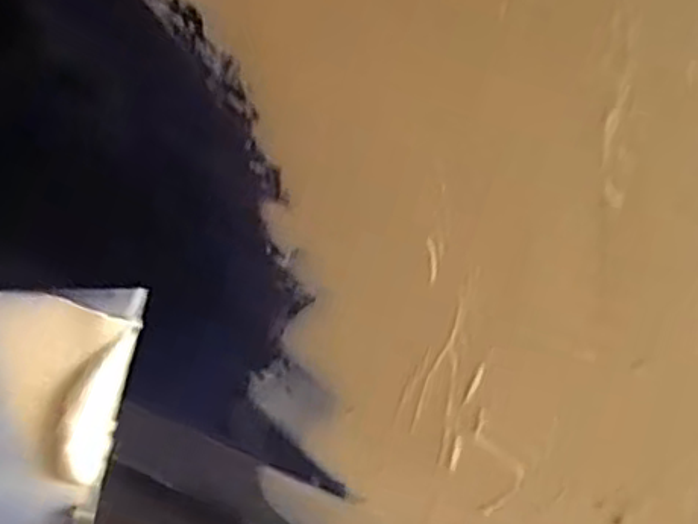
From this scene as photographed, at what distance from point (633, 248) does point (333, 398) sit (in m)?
0.17

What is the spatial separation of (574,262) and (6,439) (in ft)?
0.56

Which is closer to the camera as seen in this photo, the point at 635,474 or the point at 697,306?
the point at 697,306

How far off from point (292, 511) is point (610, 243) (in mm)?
263

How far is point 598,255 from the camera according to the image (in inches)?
10.35

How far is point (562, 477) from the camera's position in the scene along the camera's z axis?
329 millimetres

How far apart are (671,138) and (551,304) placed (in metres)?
0.08

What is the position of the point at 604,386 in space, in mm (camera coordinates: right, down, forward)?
(89, 44, 290)

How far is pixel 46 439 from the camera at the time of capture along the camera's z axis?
221 mm

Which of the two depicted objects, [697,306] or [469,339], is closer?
[697,306]

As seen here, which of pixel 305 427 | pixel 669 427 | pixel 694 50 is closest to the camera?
pixel 694 50

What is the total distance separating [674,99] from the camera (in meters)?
0.22

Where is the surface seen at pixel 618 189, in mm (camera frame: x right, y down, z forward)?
(79, -21, 246)

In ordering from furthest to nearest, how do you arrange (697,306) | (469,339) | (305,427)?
1. (305,427)
2. (469,339)
3. (697,306)

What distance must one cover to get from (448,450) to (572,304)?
0.10m

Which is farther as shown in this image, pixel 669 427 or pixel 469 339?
pixel 469 339

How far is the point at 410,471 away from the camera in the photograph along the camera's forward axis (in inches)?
14.78

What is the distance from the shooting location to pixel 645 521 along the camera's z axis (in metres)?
0.32

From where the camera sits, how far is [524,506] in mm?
351

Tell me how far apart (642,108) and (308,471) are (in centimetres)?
25.5

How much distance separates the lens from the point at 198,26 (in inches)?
11.67

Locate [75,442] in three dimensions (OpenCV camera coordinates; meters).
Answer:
(-0.066, 0.045, 0.218)

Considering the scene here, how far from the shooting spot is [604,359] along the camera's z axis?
283 millimetres
